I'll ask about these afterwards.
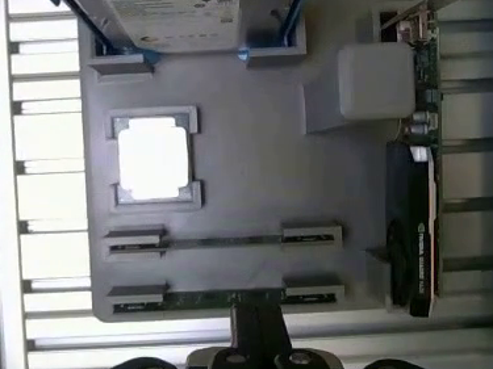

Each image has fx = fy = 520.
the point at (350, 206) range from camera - 34 cm
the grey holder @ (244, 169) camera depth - 33 cm
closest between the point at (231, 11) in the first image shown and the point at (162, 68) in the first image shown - the point at (231, 11) in the first image shown
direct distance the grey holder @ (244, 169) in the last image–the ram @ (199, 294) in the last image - 9 cm
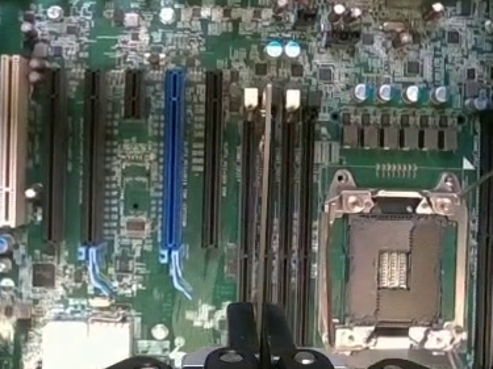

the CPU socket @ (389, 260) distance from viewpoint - 28 cm
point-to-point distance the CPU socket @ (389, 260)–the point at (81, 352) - 17 cm
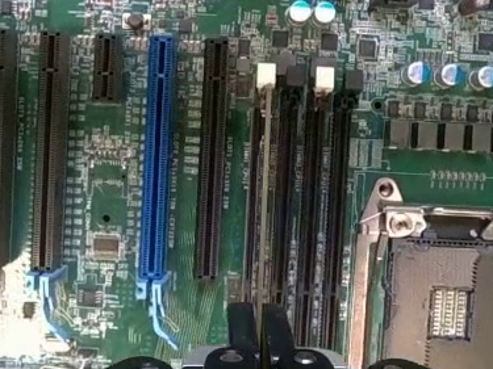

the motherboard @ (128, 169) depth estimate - 20 cm
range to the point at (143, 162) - 20 cm
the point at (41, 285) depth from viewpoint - 18 cm
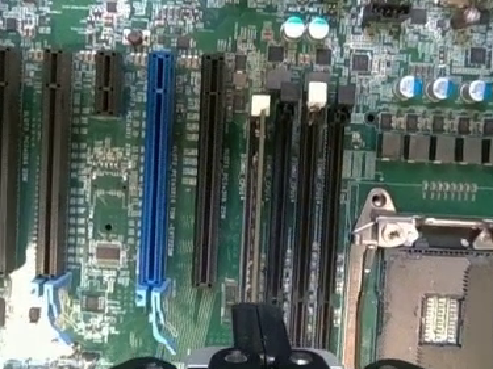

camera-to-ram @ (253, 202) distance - 21 cm
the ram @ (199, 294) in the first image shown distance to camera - 34 cm
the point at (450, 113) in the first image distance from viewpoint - 35 cm
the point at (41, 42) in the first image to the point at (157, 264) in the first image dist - 17 cm
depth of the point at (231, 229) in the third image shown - 20 cm
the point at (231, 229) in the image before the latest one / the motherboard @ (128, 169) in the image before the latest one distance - 5 cm
